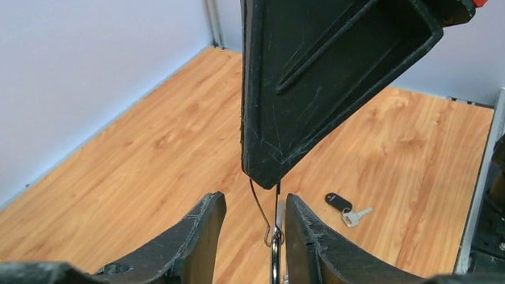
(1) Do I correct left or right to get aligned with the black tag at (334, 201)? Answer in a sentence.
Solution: To reach the black tag at (334, 201), the hand has to go right.
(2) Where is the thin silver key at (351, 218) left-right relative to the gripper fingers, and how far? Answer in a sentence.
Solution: I need to move sideways to line up with the thin silver key at (351, 218), and the move is 0.150 m to the right.
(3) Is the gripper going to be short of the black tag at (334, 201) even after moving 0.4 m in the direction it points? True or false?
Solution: False.
